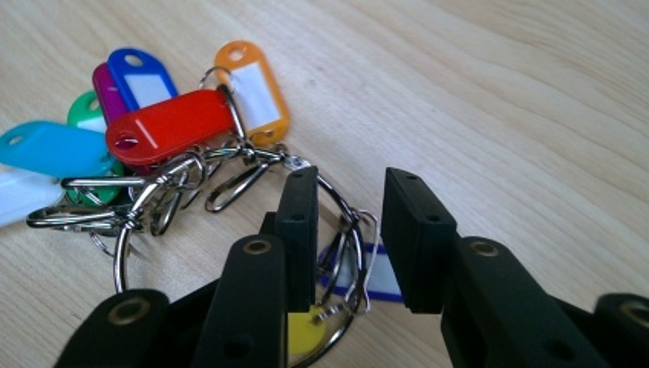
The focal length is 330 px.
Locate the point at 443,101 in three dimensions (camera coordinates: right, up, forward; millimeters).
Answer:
(54, 37, 149)

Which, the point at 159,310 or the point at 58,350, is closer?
the point at 159,310

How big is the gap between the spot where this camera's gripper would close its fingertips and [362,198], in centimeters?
2.8

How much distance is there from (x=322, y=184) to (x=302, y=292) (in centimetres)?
6.1

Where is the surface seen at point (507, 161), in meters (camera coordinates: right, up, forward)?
(0.082, 0.010, 0.148)

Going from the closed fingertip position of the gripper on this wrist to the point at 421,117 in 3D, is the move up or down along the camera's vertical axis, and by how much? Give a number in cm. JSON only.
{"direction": "up", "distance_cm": 3.8}

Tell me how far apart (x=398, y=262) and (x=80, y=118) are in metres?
0.125

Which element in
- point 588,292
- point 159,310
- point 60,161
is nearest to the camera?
point 159,310

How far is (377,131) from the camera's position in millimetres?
144

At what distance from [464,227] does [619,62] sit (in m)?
0.117

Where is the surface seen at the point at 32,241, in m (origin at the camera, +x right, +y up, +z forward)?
(-0.109, -0.021, 0.123)

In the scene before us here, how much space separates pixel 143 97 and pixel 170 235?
53mm

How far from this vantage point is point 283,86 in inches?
5.60

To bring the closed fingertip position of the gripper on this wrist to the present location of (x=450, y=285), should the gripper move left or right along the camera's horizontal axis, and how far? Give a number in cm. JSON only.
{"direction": "right", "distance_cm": 2.0}

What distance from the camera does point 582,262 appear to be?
0.145 metres

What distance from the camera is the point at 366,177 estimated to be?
140 mm

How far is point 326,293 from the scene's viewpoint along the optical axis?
5.12 inches

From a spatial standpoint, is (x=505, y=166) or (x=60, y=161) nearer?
(x=60, y=161)

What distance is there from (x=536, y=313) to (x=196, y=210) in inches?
4.53

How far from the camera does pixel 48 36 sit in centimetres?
13.6

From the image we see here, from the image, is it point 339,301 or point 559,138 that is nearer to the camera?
point 339,301

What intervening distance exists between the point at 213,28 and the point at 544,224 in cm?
16.8

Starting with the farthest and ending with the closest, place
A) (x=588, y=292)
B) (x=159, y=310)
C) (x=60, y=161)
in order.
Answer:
(x=588, y=292) > (x=60, y=161) > (x=159, y=310)

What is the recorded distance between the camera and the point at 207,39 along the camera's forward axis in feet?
0.466

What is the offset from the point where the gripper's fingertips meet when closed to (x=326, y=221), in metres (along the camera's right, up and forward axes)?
(-0.008, -0.007, 0.024)

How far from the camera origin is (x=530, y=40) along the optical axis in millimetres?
159

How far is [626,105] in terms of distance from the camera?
159 millimetres
